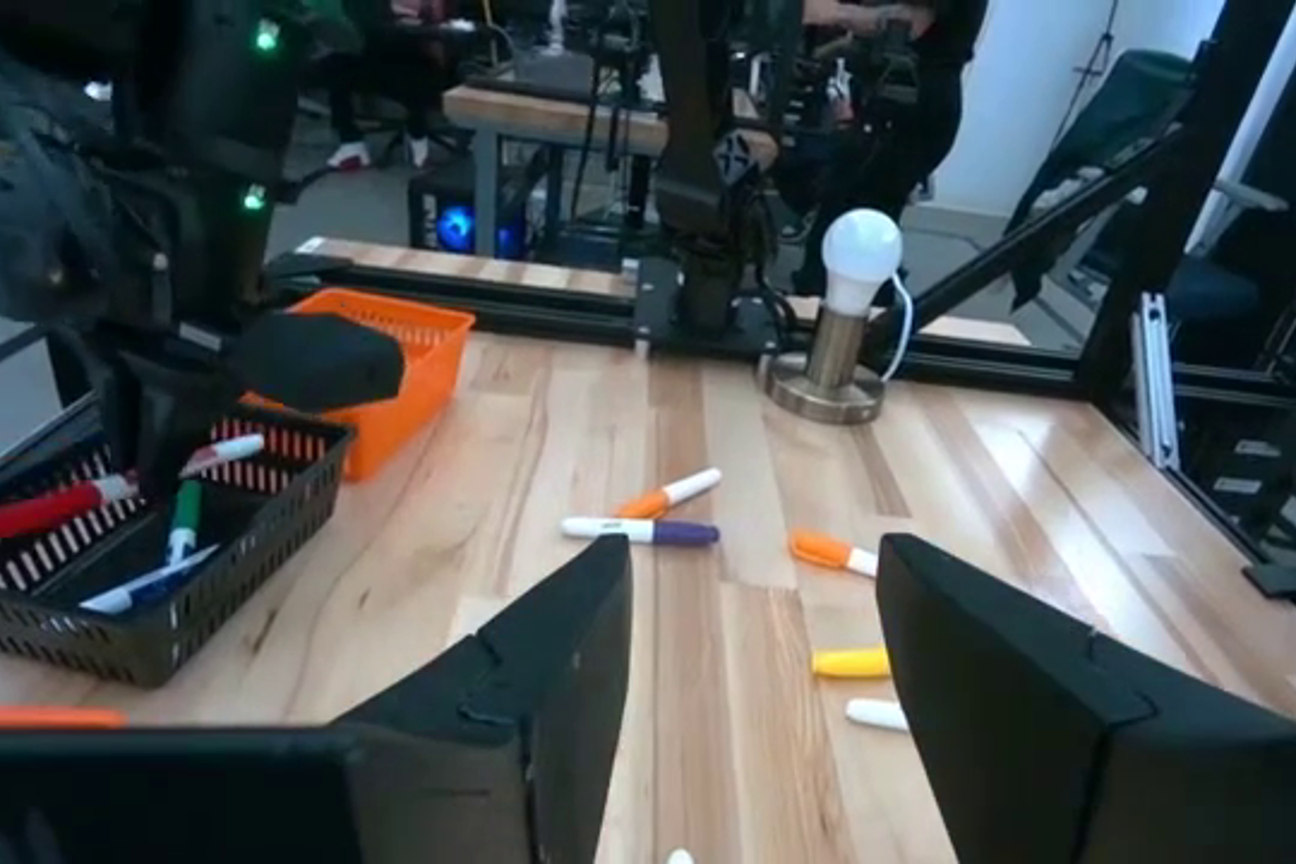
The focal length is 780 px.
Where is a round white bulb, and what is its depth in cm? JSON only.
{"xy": [865, 243], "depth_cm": 55.6}
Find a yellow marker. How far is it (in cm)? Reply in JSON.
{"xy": [838, 663], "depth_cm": 37.1}
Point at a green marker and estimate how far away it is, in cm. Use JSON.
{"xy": [188, 517], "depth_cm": 39.0}
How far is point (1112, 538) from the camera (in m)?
0.514
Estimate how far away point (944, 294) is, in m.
0.654
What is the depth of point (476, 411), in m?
0.539
